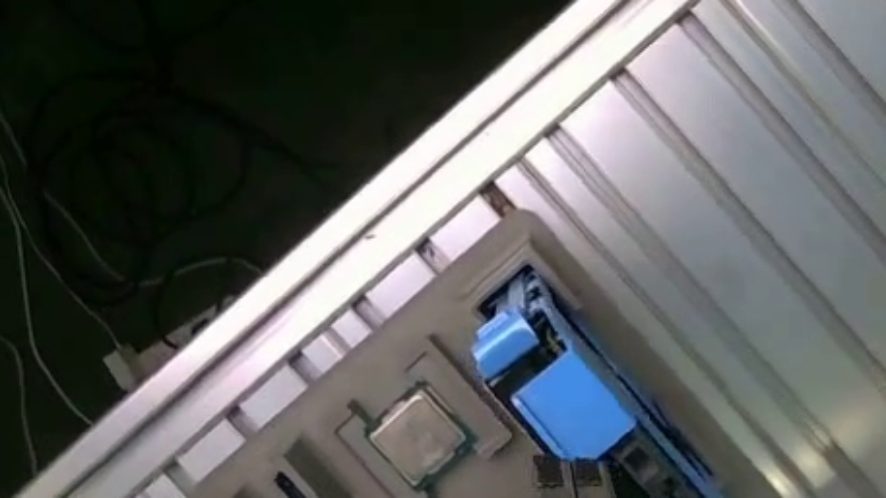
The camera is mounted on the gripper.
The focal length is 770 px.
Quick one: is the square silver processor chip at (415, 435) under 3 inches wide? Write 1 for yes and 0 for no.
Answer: 1
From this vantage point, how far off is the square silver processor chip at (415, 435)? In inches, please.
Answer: 13.2 inches
